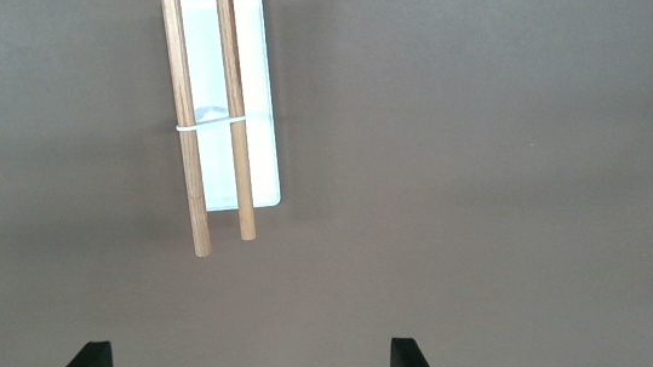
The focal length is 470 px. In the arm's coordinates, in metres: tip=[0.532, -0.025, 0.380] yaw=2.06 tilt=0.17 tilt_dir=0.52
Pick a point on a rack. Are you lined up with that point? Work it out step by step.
Rack: pixel (256, 118)
Spot straight below the gripper: (272, 139)
Error right in the image ≈ -0.017 m
Error up in the image ≈ 0.026 m
Image right, in the arm's axes = (cos(yaw), sin(yaw)) = (cos(2.06), sin(2.06)) = (-0.470, 0.883)
Image up, in the arm's axes = (-sin(yaw), cos(yaw)) = (-0.883, -0.470)
Move = error right · image right + error up · image up = -0.017 · (-0.470, 0.883) + 0.026 · (-0.883, -0.470) = (-0.015, -0.027) m
Goal = tip + move = (0.532, -0.025) + (-0.015, -0.027) = (0.517, -0.052) m
Distance to move = √((-0.015)² + (-0.027)²) = 0.031 m
Lined up (within 0.02 m)? 0.031 ≥ 0.02, so no
